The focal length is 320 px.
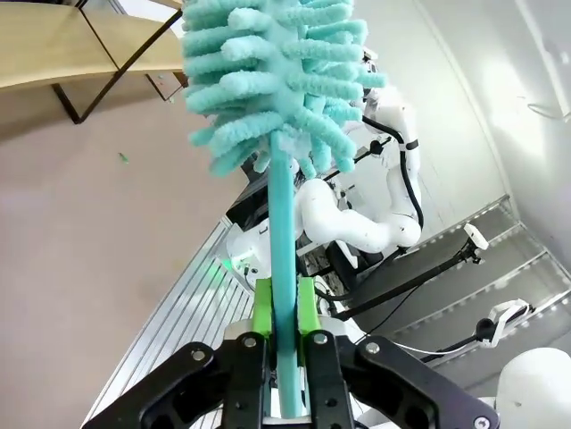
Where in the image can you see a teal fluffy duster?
(272, 80)

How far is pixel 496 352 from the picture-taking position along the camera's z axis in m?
2.205

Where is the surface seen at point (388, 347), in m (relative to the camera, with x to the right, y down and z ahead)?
(0.035, 0.043, 0.101)

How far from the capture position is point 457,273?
3.311m

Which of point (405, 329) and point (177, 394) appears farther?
point (405, 329)

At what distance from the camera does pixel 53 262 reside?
411 mm

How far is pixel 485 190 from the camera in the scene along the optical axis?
367.5 centimetres

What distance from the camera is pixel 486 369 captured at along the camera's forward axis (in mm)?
2141

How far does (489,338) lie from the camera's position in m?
1.156

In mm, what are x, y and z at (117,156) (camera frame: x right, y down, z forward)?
(-378, -140, 648)

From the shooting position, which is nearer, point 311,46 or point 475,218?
point 311,46

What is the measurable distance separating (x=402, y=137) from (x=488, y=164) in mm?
3397

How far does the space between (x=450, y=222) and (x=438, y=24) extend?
8.209 feet

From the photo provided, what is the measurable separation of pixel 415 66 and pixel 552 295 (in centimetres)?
278.4

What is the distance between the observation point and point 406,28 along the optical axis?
297.7cm

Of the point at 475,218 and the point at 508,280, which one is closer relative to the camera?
the point at 508,280

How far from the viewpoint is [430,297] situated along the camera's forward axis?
10.812 ft

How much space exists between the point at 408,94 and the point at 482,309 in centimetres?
245.0
